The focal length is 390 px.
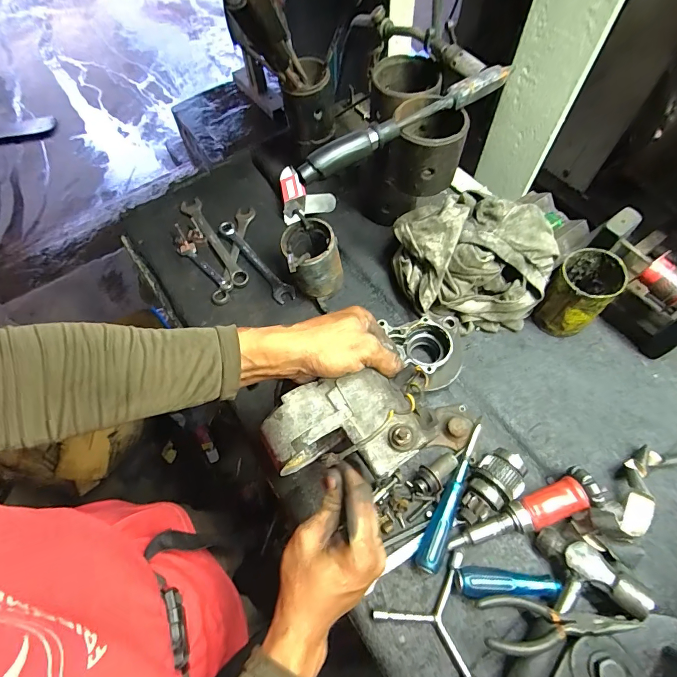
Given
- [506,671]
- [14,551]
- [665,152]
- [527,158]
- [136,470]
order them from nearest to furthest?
[14,551]
[506,671]
[527,158]
[136,470]
[665,152]

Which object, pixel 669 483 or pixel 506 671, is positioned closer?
pixel 506 671

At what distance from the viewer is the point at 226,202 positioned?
0.748m

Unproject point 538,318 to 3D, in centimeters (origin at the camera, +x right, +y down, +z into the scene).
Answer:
(29.9, -3.0, 57.8)

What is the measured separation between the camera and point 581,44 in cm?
56.6

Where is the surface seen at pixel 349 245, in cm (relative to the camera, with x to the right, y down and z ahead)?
(1.9, -16.3, 67.8)

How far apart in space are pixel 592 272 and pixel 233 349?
49.3 cm

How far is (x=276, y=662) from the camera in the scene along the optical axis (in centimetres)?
28.7

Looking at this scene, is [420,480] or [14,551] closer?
[14,551]

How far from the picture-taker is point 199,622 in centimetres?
37.7

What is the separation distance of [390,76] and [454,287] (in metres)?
0.301

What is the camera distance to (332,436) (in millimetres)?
399

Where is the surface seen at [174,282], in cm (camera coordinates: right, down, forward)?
(-28.5, -9.8, 67.3)

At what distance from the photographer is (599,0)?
517 mm

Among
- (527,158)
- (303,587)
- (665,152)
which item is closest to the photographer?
(303,587)

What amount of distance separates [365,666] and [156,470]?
2.926ft

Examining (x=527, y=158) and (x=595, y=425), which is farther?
(x=527, y=158)

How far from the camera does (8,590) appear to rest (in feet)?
0.778

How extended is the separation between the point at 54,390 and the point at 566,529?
1.751 ft

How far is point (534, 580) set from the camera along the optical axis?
1.392 ft

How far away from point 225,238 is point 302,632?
1.967ft

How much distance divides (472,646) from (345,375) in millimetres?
332

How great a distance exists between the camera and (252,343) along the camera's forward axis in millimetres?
327
